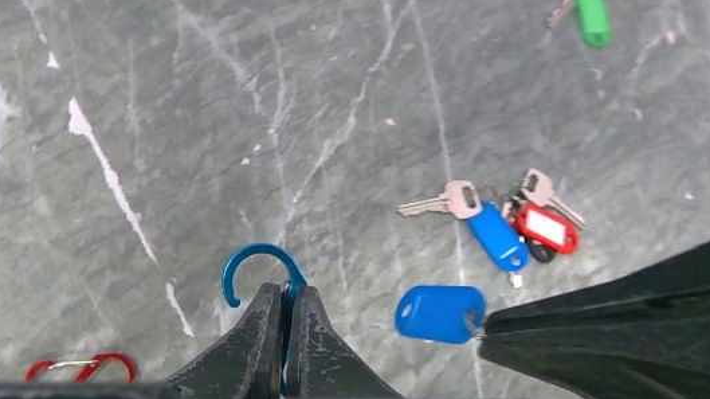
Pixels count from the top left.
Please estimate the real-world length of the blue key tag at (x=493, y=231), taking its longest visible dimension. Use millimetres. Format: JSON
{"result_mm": 43}
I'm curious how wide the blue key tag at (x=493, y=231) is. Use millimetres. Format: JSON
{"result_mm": 21}
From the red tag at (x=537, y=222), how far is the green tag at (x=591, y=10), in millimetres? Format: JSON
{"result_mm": 170}
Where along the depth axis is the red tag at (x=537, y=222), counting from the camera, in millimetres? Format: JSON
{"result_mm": 325}
